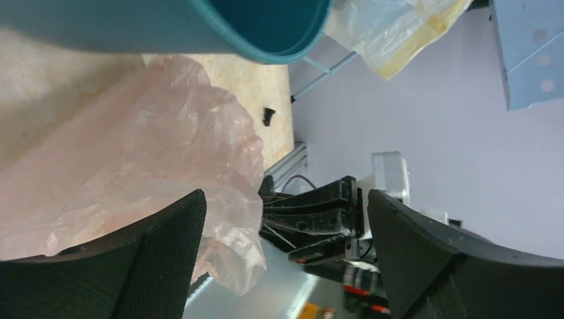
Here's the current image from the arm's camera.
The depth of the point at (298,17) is 10.0 inches.
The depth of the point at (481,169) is 27.3 inches.
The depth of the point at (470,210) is 29.3 inches.
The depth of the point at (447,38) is 24.5 inches.
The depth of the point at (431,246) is 3.2 inches.
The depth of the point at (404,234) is 4.0 inches.
